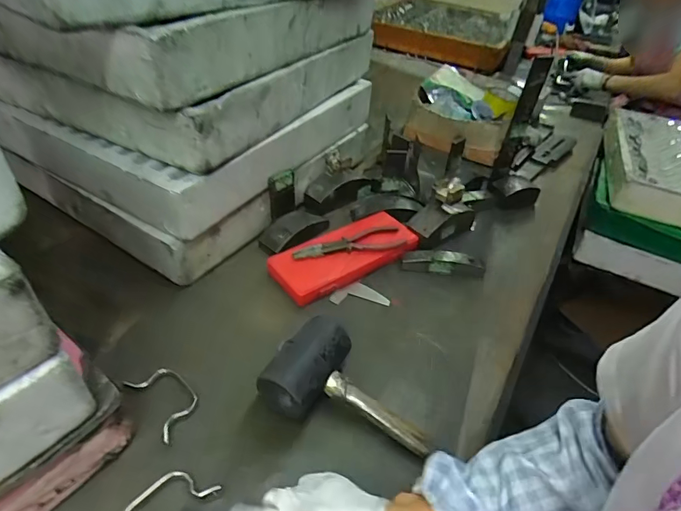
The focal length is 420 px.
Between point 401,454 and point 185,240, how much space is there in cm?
39.2

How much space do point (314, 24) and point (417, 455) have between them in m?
0.636

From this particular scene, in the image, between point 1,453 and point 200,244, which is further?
point 200,244

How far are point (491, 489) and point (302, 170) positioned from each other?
0.608 meters

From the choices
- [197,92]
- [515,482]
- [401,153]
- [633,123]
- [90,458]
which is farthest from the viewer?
[633,123]

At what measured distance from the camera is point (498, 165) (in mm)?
939

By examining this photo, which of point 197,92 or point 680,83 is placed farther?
point 680,83

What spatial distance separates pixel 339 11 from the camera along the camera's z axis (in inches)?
26.98

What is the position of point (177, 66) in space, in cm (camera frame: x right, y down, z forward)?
(-18.1, -21.0, 46.7)

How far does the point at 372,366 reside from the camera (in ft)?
1.856

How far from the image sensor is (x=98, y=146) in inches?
23.24

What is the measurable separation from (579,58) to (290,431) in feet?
6.260

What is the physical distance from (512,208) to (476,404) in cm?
50.1

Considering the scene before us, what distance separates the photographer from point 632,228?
3.580 ft

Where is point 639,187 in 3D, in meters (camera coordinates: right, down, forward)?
(0.750, -0.169, 1.054)

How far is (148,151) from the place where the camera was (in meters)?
0.577

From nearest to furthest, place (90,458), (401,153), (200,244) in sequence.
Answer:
(90,458)
(200,244)
(401,153)

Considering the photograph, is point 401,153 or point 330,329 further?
point 401,153

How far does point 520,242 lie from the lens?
82.1 centimetres

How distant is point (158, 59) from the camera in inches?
17.52

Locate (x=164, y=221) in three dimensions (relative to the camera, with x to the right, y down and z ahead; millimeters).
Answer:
(-242, -47, 578)

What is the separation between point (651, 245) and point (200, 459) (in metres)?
1.161

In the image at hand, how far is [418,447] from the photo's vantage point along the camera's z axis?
0.467 metres
